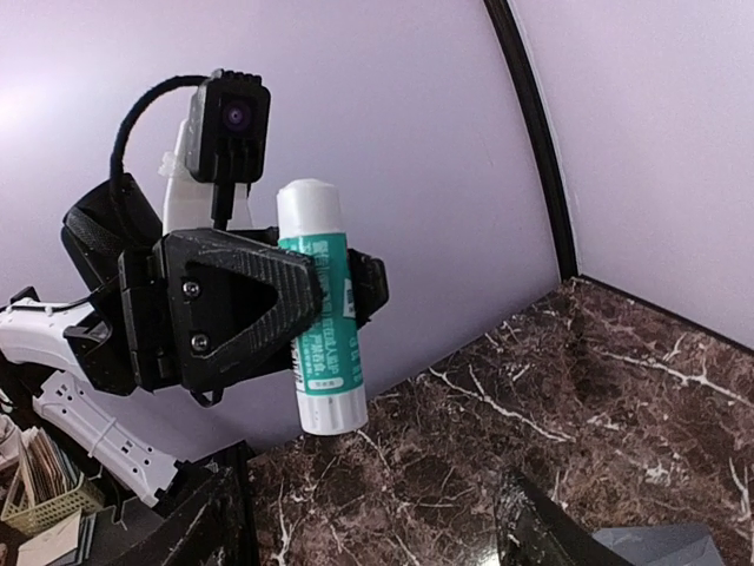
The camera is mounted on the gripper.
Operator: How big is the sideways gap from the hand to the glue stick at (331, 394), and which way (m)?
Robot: 0.012m to the left or so.
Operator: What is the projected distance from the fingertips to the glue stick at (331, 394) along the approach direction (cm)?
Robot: Around 3.6cm forward.
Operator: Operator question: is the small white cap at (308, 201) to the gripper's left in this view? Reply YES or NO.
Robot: YES
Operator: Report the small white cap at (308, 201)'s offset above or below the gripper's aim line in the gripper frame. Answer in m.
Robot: You'd move 0.056m up.
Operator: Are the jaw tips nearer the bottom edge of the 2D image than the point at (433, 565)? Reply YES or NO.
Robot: NO.
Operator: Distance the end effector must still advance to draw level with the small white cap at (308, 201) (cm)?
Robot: Estimated 6.4cm.
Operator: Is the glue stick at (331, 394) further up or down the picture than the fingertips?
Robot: In the picture, the glue stick at (331, 394) appears further up.
